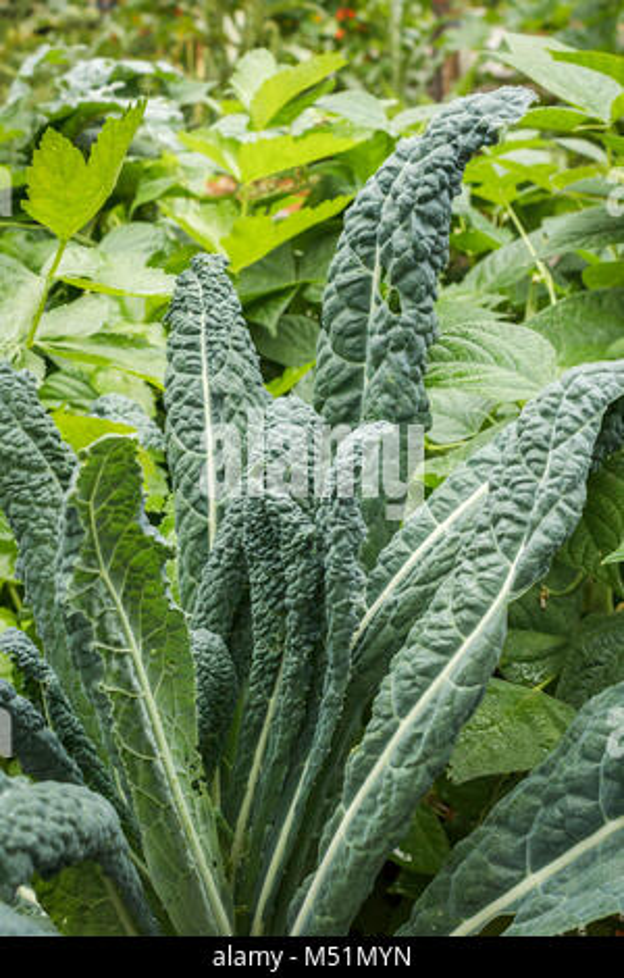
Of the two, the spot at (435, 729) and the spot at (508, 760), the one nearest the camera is the spot at (435, 729).
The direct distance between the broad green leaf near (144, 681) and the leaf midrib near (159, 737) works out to three centimetres.
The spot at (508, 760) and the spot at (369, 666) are twelve centimetres apart.
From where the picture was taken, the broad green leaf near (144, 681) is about eighty-eight centimetres away.
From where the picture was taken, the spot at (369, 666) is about ninety-four centimetres away.
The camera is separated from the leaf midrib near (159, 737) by eighty-eight centimetres.
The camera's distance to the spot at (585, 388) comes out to ninety centimetres.
